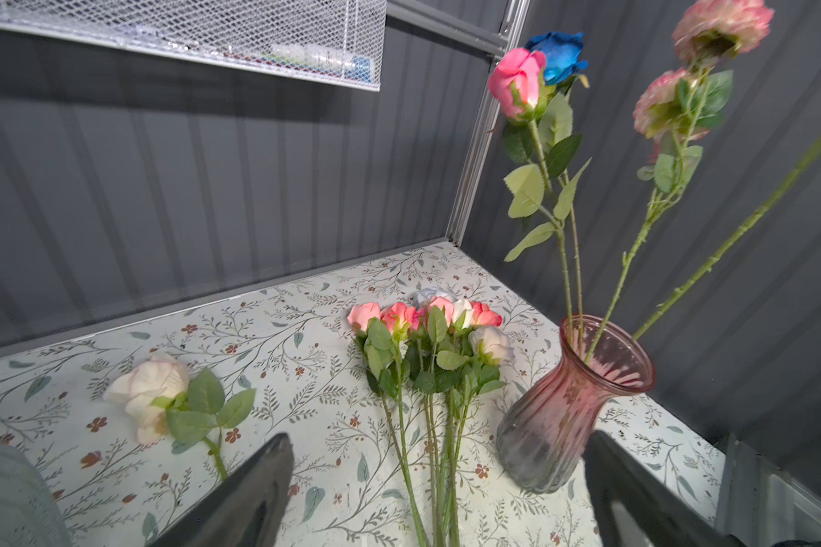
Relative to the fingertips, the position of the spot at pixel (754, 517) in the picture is lower.
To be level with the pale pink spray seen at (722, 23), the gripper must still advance 30.3 cm.
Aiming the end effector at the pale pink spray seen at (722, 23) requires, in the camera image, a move up.
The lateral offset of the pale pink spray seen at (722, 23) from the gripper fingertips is 28.0 cm right.
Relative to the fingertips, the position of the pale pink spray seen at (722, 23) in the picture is higher.
